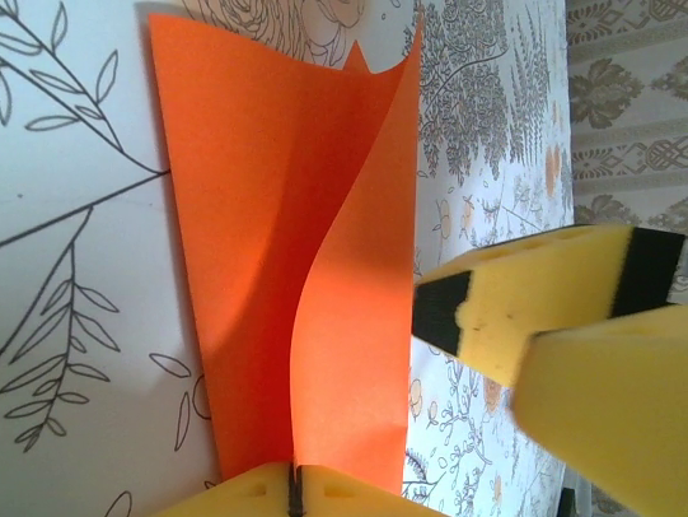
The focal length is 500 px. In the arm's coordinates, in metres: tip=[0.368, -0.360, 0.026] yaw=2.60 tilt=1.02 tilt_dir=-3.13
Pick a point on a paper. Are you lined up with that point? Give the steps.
Paper: pixel (281, 229)
Where the gripper would land if it went straight down: (251, 477)
Offset right in the image ≈ 0.003 m
Offset up in the image ≈ 0.050 m
Image right, in the arm's axes = (cos(yaw), sin(yaw)) = (cos(2.60), sin(2.60)) = (-0.857, 0.516)
Image up, in the arm's axes = (-sin(yaw), cos(yaw)) = (-0.516, -0.857)
Move = offset right × image right + offset up × image up = 0.003 × (-0.857, 0.516) + 0.050 × (-0.516, -0.857) = (-0.028, -0.041) m
Goal = tip + move = (0.368, -0.360) + (-0.028, -0.041) = (0.340, -0.401) m
Length of the move = √((-0.028)² + (-0.041)²) = 0.050 m
Lined up (within 0.02 m)? 0.050 ≥ 0.02, so no
